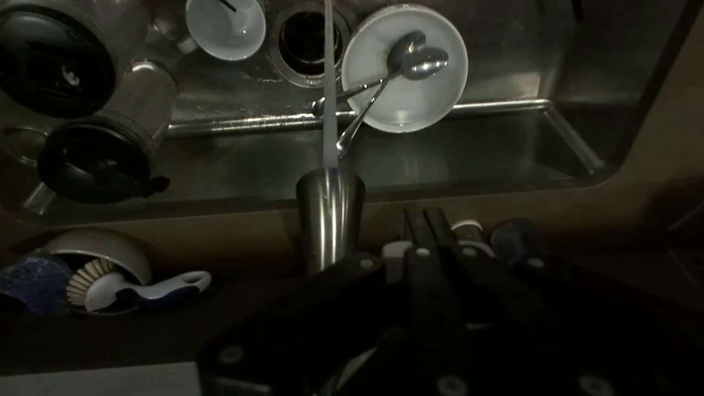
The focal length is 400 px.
### Which one is less deep in the scene, the spot at 634,147 or the spout at 330,218?
spout at 330,218

### Between the drain at 300,47 and the spout at 330,218, how far is it in m? Leave out the unit.
0.396

### In this image, is the drain at 300,47 over 1 metre away from the camera? (yes/no)
no

### I need to know: is the spot at 282,202 nearer the camera than the spot at 475,133 is? (yes/no)
yes

### I'm trying to tell which is farther from the camera, the spot at 531,180 or the spot at 30,21.
spot at 531,180

### What's the distance to the spot at 390,64 from the camera position in m? Leave out the unit.
0.562

### Tell me how far into the scene the spot at 436,160 sits, measured from the camera. Answer in m. Leave out the unit.
0.578

